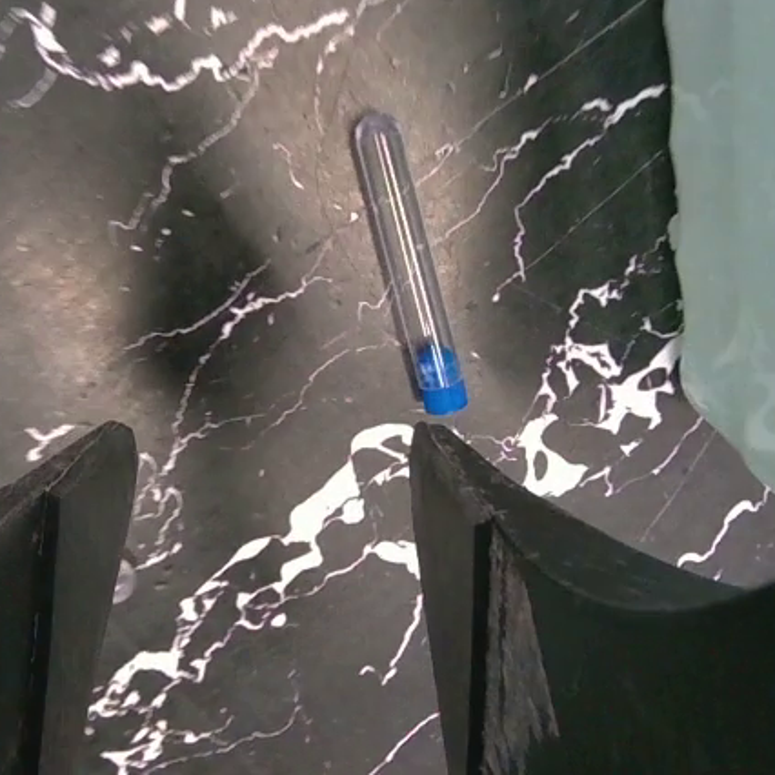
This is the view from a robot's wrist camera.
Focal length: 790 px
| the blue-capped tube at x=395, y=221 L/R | right |
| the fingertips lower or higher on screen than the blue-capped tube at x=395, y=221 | lower |
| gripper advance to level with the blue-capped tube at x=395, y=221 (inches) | 3.3 |
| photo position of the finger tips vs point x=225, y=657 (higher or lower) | higher |
